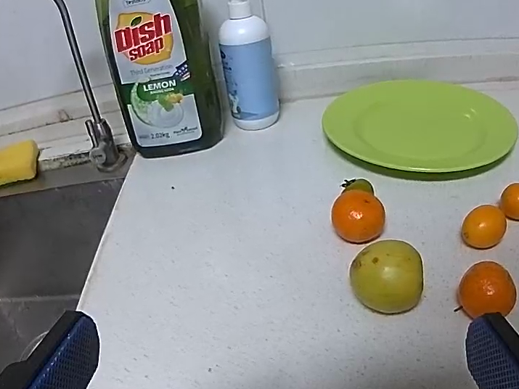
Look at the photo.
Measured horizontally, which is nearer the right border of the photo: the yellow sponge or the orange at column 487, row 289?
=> the orange
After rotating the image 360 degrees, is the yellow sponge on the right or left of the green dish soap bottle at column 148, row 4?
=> left
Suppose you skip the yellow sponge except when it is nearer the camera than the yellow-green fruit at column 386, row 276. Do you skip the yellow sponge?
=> yes
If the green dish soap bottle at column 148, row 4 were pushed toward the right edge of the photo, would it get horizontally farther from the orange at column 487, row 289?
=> no
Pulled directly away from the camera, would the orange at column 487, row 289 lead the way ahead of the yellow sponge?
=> no
